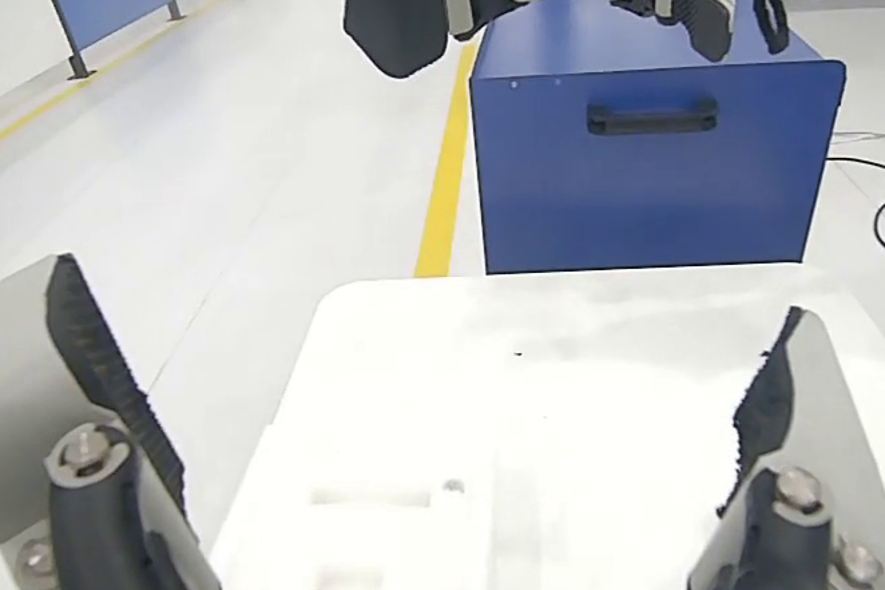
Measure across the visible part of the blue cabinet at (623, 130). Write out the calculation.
Actual span ~ 40.1 cm
Endpoints: (475, 137), (835, 122)
Span in pixels = sqrt((835 - 475)**2 + (137 - 122)**2) = 360 px
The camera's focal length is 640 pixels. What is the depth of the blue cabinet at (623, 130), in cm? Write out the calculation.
Distance from the camera = focal length * actual span / span in pixels = 640 * 40.1 / 360 = 71.3 cm
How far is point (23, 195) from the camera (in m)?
2.659
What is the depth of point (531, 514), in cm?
50.1
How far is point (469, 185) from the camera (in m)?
2.336
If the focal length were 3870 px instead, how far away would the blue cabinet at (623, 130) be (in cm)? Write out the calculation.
Distance from the camera = focal length * actual span / span in pixels = 3870 * 40.1 / 360 = 431.1 cm
